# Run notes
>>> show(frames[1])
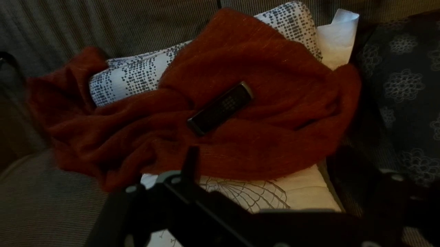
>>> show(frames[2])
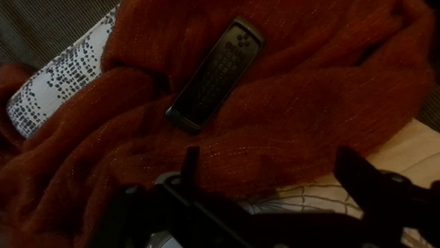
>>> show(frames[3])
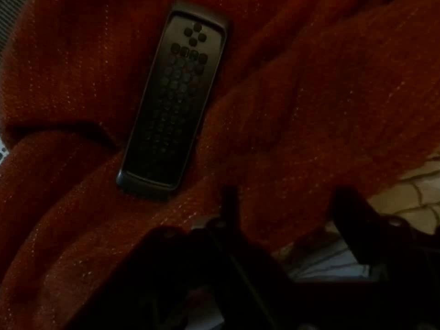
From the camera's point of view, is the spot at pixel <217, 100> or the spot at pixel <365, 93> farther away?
Checking the spot at pixel <365, 93> against the spot at pixel <217, 100>, the farther from the camera turns out to be the spot at pixel <217, 100>.
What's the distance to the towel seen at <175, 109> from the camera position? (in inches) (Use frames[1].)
The towel seen at <175, 109> lies at roughly 22.3 in from the camera.
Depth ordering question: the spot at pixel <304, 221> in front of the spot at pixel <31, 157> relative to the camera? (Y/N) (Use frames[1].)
Y
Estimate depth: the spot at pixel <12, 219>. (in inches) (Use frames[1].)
From where the picture was taken, the spot at pixel <12, 219> is about 26.4 in away.
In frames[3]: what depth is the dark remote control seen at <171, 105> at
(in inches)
The dark remote control seen at <171, 105> has a depth from the camera of 10.6 in.
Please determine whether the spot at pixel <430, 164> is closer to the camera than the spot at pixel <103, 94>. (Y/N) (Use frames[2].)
Y
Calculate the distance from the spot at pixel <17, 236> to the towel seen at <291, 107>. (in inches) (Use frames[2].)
The distance separating the spot at pixel <17, 236> and the towel seen at <291, 107> is roughly 22.4 in.
